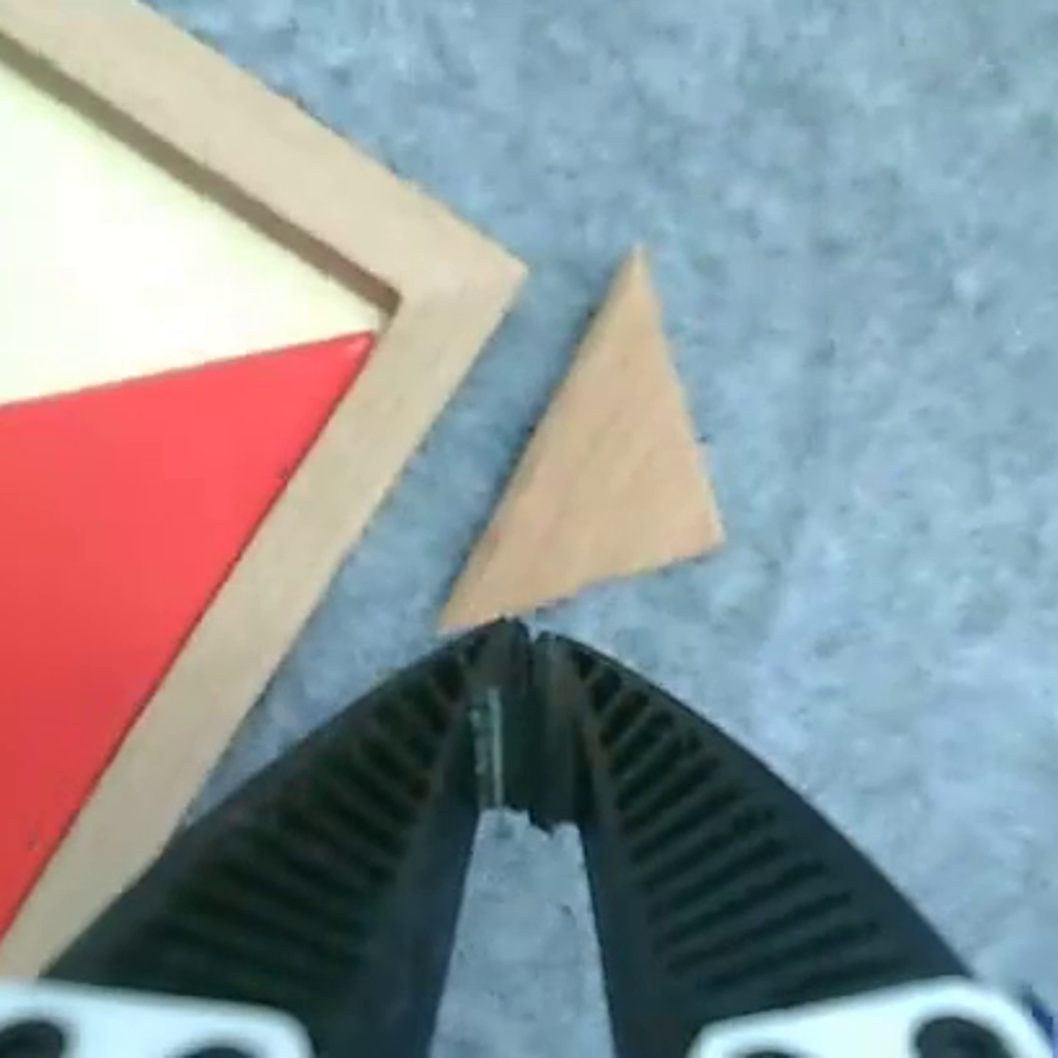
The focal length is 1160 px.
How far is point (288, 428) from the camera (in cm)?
12.3
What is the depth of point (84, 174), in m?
0.12
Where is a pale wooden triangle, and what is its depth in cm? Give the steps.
Location: (604, 464)
Endpoints: (532, 437), (720, 536)
Size in pixels = sqrt((720 - 532)**2 + (536 - 437)**2) = 212 px
Real size ~ 2.5 cm
Distance from the camera = focal length * real size / size in pixels = 1160 * 2.5 / 212 = 13.7 cm
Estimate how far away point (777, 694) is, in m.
0.14
